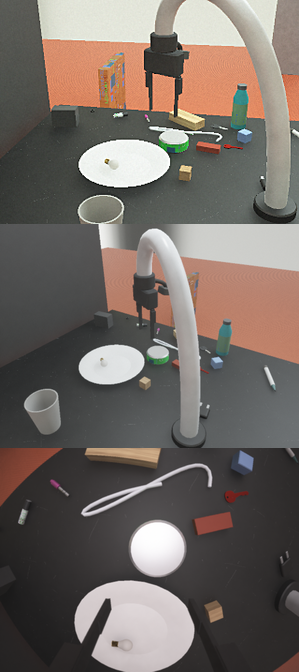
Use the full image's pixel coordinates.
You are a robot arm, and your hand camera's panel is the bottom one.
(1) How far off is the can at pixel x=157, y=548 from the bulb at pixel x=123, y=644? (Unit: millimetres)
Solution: Just about 200 millimetres.
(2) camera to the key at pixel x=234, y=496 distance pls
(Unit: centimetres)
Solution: 23.0 centimetres or so.
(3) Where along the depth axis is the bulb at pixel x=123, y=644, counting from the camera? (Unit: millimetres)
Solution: Looks like 270 millimetres.
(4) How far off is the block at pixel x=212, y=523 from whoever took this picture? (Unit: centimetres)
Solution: Maybe 22.9 centimetres.
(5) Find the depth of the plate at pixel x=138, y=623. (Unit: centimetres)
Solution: Approximately 28.2 centimetres.
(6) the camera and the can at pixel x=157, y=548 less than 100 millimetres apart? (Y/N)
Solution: N
